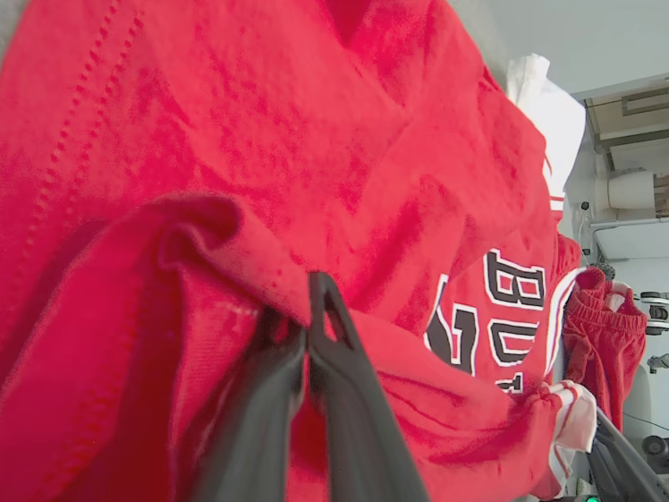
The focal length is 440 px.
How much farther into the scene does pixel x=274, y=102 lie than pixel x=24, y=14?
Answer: Estimated 0.036 metres.
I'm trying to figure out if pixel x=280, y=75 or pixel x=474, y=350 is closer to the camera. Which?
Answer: Pixel x=280, y=75 is in front.
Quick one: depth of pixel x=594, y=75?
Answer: It's 0.758 metres away.
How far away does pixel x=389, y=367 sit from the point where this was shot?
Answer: I'd estimate 0.135 metres.
